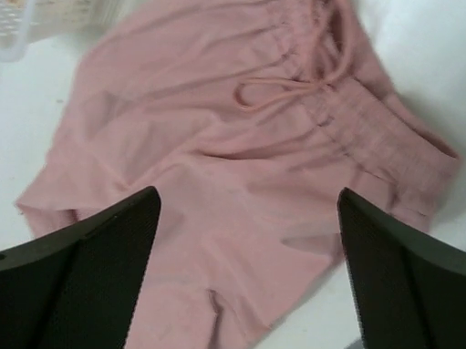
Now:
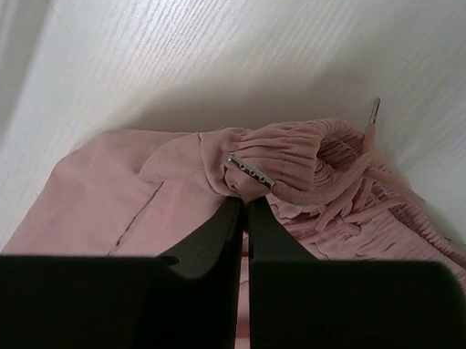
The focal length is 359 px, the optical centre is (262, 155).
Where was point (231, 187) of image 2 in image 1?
moved
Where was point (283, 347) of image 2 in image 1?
on the gripper
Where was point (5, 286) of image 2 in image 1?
on the gripper
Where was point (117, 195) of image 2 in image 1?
[171, 57]
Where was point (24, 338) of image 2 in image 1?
on the gripper
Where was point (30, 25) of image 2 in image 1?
out of view
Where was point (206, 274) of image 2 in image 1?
on the gripper
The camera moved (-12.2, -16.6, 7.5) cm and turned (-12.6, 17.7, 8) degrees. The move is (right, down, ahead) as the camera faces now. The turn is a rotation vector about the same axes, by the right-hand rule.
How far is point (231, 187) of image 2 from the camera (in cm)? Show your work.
Match in image 1: it moved, so can't triangulate
Estimated depth ≈ 14.3 cm
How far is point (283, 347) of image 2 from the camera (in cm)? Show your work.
Match in image 1: it moves with the camera, so can't triangulate
Estimated depth ≈ 2.9 cm
